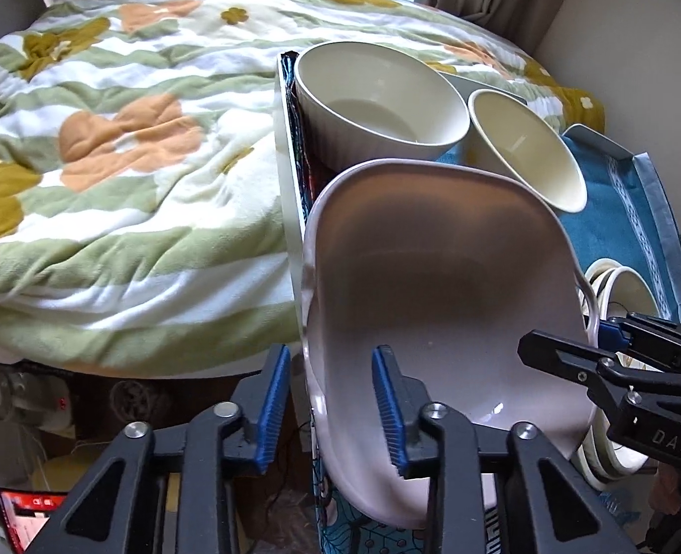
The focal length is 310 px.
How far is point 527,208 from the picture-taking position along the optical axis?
13.8 centimetres

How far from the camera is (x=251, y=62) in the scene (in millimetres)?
465

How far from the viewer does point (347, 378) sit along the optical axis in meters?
0.136

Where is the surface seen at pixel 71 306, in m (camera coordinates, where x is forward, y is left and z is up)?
(0.226, 0.278, -0.031)

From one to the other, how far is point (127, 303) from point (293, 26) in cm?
67.8

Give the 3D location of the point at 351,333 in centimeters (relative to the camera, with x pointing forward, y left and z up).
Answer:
(14.4, -0.5, -2.6)

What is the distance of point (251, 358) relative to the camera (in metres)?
0.360

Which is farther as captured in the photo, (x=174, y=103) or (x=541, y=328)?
(x=174, y=103)

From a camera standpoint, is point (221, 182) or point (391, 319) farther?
point (221, 182)

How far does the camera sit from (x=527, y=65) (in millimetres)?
767

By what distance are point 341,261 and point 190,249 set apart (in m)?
0.223

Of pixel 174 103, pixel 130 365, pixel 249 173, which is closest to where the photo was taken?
pixel 130 365

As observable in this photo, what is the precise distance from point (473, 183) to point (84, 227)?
0.380 m

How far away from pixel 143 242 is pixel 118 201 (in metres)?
0.089

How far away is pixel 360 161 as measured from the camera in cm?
15.3

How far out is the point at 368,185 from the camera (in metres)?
0.121

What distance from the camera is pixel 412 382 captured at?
92 mm

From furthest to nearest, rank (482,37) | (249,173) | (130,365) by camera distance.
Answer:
1. (482,37)
2. (249,173)
3. (130,365)

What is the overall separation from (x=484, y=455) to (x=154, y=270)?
1.057 feet

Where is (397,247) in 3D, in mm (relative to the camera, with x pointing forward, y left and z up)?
(155, -29, 15)

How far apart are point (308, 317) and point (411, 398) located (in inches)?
1.63

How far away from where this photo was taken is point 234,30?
0.488 meters

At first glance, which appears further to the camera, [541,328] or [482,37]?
[482,37]
